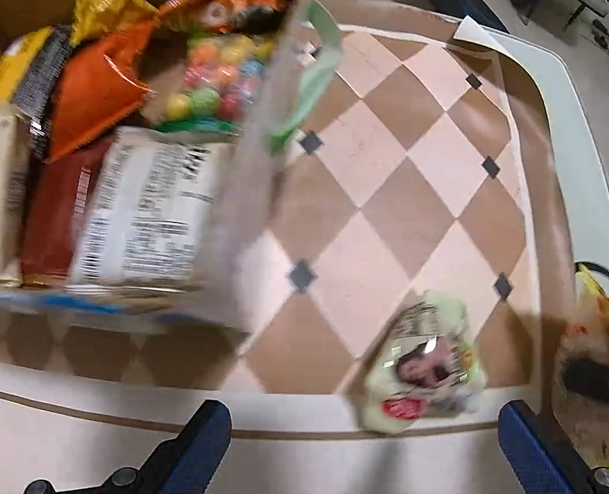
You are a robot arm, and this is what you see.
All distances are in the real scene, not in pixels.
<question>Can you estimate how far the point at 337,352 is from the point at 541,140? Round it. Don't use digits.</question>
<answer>twenty centimetres</answer>
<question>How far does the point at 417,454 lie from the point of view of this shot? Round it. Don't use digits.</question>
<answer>fourteen centimetres</answer>
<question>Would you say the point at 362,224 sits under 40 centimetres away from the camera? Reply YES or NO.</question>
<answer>YES</answer>
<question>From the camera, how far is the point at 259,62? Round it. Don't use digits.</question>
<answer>sixteen centimetres</answer>
